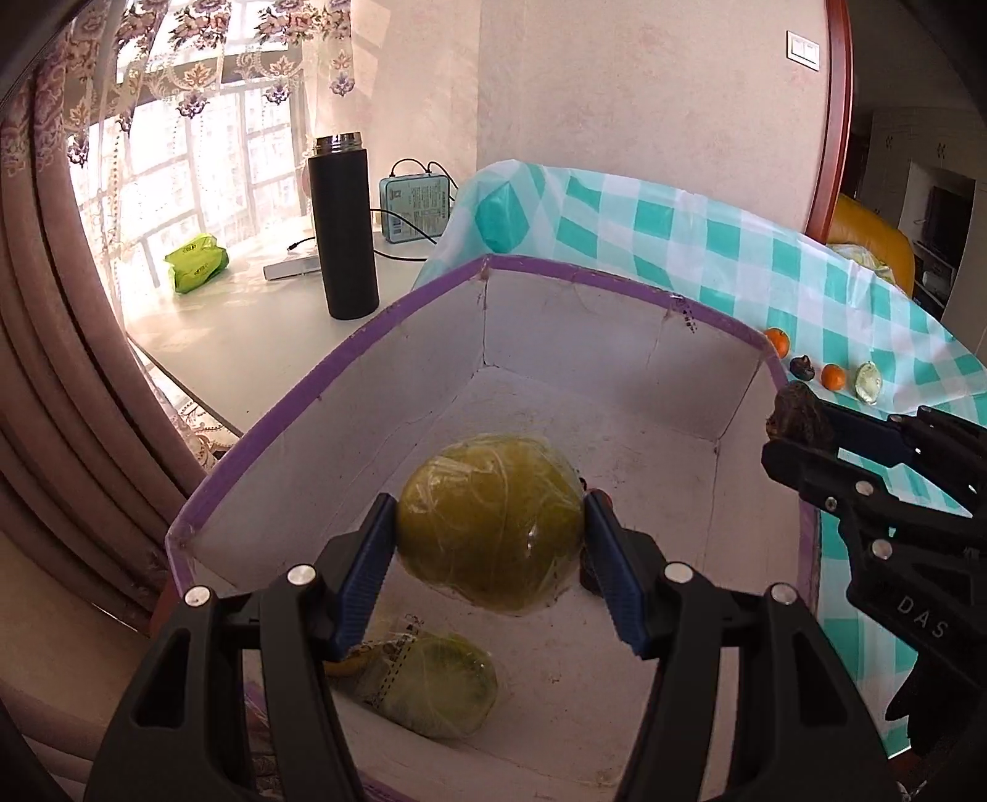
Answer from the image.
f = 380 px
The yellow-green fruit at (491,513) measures 5.5 cm across.
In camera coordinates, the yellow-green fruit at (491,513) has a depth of 10.0 cm.
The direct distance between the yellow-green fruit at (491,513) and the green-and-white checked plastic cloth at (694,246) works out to 54.2 cm.
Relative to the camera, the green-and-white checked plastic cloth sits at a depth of 46.8 cm.
